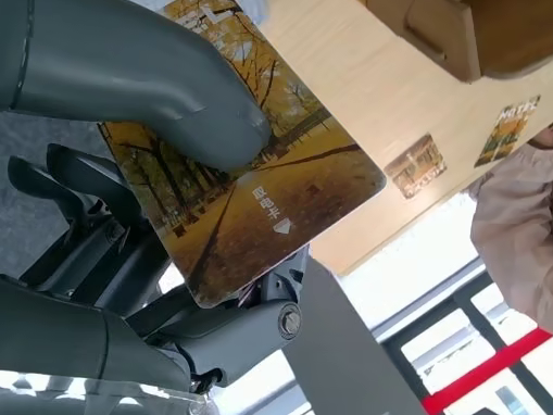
**Question:** I need to know: is the spot at pixel (343, 376) over 40 cm from the camera? Reply YES or NO.
**Answer:** YES

**Question:** What's the range from the camera to the spot at pixel (418, 307)? I need it in centimeters.
**Answer:** ~316.6 cm

**Question:** Distance between the spot at pixel (343, 376) and the spot at pixel (311, 0) please
I need it in centimeters.
**Answer:** ~85.1 cm

**Question:** Need the farther of the spot at pixel (326, 335) and the spot at pixel (540, 60) from the camera.
**Answer:** the spot at pixel (326, 335)

**Question:** Depth reading at the spot at pixel (428, 80)? I need it in centimeters.
**Answer:** ~38.0 cm

